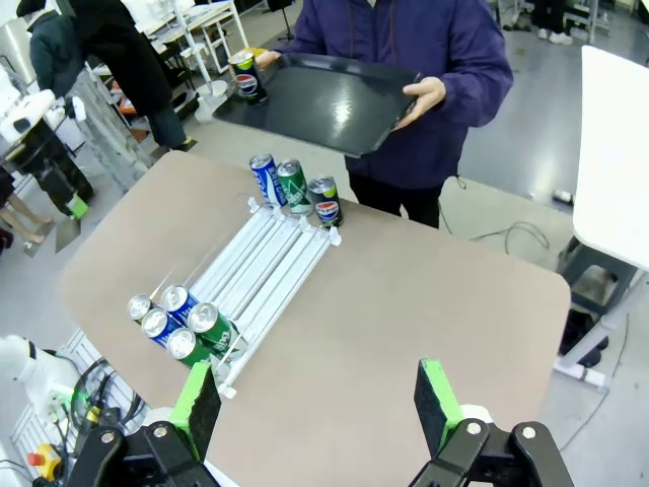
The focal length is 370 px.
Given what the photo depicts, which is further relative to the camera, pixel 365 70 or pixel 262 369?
pixel 365 70

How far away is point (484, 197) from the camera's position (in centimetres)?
184.3

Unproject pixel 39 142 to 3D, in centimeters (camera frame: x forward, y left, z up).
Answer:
(40.6, 41.9, 16.1)

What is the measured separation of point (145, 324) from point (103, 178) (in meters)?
2.871

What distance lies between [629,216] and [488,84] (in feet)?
1.479

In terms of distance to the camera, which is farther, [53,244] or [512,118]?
[53,244]

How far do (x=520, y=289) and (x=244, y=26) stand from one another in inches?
190.29

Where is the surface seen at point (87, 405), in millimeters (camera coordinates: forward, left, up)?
(770, 626, -401)

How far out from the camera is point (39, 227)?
2.571 meters

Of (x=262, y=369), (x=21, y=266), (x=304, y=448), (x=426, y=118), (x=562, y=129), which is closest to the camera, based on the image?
(x=304, y=448)

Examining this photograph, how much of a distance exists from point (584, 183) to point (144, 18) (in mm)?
3660

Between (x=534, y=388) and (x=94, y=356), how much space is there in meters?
1.064

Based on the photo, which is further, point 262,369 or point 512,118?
point 512,118

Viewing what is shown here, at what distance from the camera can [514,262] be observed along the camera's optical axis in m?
0.641

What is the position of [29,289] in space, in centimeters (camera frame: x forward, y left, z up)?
(222.7, 232.3, -28.9)

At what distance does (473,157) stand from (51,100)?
6.868 feet

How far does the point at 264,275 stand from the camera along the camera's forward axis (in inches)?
28.87

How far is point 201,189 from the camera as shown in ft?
3.111

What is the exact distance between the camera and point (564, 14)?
105.35 inches

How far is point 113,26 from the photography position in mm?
1626

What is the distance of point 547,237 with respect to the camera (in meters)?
1.631

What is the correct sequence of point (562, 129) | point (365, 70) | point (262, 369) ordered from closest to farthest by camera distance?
point (262, 369) < point (365, 70) < point (562, 129)

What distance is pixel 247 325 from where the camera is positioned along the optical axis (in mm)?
673
